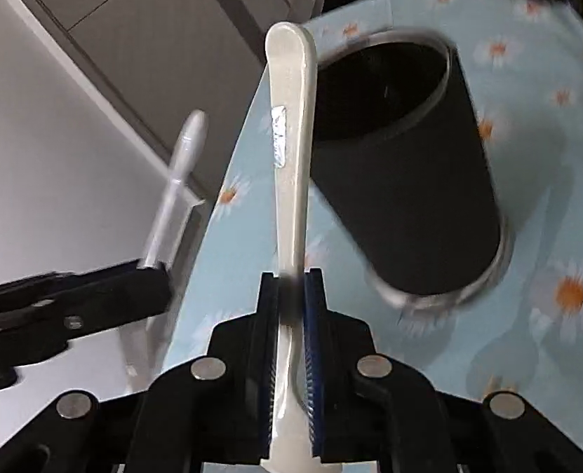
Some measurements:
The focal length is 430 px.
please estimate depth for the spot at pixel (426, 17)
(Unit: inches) 20.5 inches.
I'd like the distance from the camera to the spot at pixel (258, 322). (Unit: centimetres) 9.8 centimetres.
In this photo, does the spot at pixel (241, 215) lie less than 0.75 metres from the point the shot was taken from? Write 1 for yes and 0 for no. 1
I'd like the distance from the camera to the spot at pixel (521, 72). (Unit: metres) 0.375 metres.
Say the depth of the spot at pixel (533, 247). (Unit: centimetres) 27.8 centimetres.
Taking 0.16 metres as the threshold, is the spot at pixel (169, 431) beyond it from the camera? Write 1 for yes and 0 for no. 0
